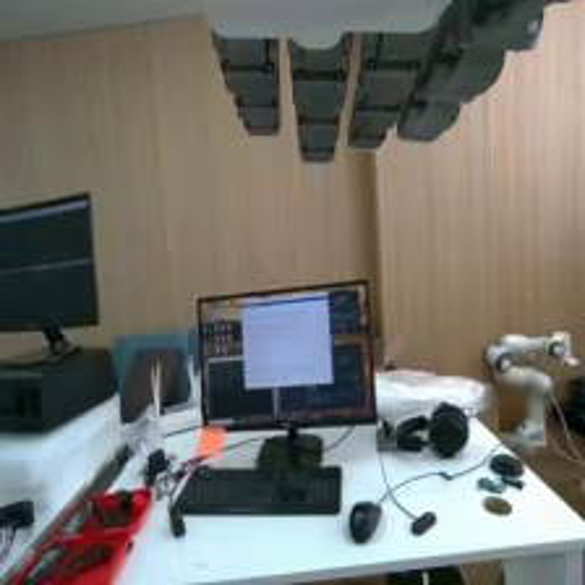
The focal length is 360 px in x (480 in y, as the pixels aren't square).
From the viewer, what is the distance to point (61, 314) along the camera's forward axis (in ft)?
3.856

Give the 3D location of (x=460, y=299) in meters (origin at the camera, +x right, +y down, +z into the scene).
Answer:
(1.205, 0.043, 2.611)

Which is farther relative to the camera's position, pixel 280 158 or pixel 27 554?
pixel 280 158

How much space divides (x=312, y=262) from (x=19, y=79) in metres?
2.441

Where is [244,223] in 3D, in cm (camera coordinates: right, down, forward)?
(-39.7, -39.0, 272.9)

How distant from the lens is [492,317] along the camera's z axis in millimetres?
2644

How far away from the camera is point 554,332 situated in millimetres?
2703

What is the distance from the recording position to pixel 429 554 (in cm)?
72.7

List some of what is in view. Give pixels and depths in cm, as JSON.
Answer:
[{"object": "mouse", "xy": [366, 521], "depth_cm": 78.5}, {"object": "white desk", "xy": [458, 528], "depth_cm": 78.2}, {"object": "keyboard", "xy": [259, 492], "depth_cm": 94.6}, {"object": "screen", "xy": [288, 359], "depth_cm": 109.9}]

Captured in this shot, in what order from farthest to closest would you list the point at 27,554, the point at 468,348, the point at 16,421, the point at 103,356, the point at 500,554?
the point at 468,348 > the point at 103,356 > the point at 16,421 > the point at 27,554 > the point at 500,554

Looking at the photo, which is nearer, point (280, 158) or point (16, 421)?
point (16, 421)

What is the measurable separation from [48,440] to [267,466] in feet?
2.128

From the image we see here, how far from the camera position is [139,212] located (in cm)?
271.4

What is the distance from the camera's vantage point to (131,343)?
2.541 m

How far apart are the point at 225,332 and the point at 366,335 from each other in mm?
440

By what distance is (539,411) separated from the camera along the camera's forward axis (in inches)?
96.16

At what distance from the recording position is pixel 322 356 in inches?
42.64

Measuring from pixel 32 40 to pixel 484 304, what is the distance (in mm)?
3683
